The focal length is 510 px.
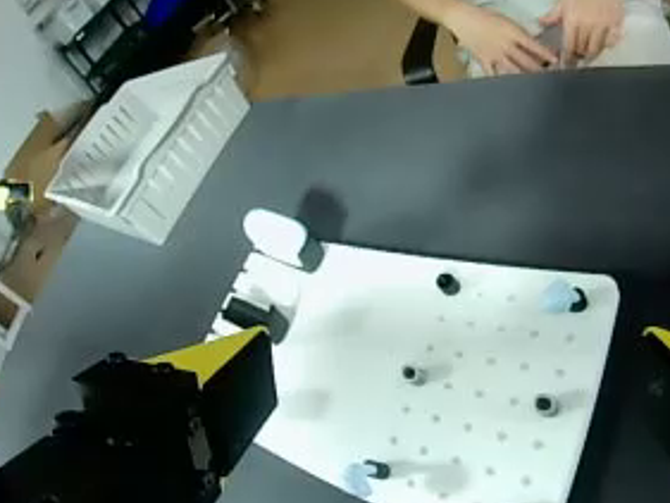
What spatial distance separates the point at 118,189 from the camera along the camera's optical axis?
29.58 inches

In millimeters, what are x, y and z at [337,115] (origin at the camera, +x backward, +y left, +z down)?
(-504, 0, -137)

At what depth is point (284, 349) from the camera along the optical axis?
362mm

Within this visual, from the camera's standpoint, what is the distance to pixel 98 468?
62 mm

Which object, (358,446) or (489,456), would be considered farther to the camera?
(358,446)

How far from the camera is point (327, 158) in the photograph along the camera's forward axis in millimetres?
471

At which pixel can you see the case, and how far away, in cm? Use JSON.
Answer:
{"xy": [280, 239], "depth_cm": 38.2}

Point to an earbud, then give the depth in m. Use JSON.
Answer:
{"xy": [561, 294], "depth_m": 0.259}

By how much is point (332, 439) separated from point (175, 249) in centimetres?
31.6

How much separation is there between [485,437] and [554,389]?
0.145 ft

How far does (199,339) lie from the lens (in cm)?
43.6

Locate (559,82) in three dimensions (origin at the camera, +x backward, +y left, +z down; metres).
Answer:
(-0.354, -0.174, -0.133)

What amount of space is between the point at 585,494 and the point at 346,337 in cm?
18.0

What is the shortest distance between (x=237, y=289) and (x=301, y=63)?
214.7 centimetres

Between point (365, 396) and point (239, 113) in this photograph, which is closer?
point (365, 396)

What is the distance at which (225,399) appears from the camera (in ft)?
0.308

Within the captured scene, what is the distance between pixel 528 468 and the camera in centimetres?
22.4

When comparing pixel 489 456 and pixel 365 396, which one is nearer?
pixel 489 456

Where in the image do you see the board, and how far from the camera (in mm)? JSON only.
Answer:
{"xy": [454, 430], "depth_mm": 259}

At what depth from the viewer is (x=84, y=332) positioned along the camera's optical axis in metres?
0.572
